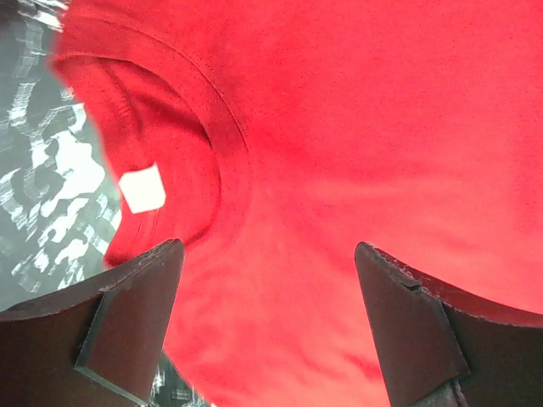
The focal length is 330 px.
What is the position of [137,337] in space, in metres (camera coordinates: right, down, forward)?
(-0.041, 0.040, 0.101)

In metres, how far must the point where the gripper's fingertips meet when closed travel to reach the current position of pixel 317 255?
0.110

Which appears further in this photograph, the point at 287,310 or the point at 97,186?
the point at 287,310

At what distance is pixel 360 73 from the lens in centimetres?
20.3

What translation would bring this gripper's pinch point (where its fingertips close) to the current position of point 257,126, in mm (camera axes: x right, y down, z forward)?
(-8, -70, 61)

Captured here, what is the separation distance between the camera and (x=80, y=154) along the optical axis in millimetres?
207

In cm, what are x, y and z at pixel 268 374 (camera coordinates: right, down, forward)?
(-0.4, 15.2, 29.8)

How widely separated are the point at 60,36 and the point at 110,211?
0.349 feet

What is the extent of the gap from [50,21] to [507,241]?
345 millimetres

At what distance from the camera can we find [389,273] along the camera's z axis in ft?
0.354

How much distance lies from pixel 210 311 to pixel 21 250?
141mm

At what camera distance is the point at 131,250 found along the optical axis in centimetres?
23.4

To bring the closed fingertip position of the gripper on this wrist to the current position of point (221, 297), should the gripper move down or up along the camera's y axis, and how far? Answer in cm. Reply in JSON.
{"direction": "down", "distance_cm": 5.2}

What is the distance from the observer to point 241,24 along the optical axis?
186mm

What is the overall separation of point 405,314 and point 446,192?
17.5 cm

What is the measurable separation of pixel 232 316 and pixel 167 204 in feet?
0.355

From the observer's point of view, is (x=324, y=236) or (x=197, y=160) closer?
(x=197, y=160)

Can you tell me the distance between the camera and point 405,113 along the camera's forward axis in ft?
0.705

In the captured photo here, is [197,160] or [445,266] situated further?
[445,266]

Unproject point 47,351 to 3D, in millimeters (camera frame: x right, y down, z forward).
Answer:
(-42, 27, 60)

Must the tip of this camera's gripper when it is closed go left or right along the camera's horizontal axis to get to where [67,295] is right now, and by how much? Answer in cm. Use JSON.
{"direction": "left", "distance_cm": 4.9}

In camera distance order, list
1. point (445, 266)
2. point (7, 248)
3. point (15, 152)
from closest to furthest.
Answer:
point (15, 152) → point (7, 248) → point (445, 266)

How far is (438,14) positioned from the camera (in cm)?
19.3

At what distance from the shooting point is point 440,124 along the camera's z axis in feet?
0.721

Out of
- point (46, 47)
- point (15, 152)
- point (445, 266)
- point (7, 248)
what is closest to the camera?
point (46, 47)

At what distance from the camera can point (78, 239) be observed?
229mm
